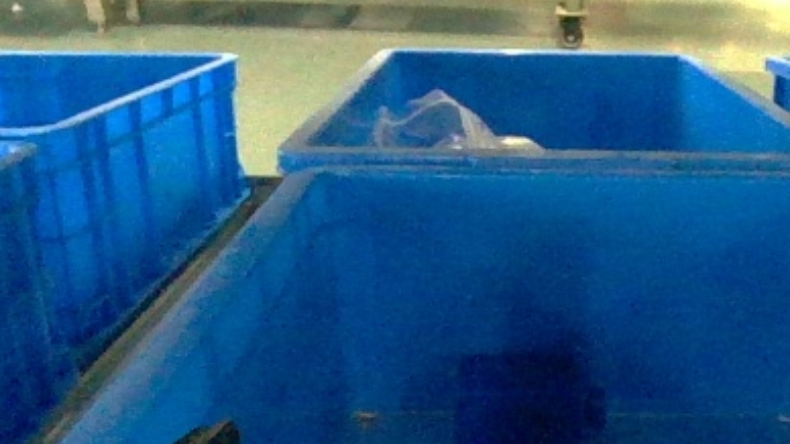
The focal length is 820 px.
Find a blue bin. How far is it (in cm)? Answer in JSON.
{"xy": [705, 117], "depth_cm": 79.5}
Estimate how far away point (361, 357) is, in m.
0.498
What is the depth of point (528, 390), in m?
0.461
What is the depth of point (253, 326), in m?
0.330
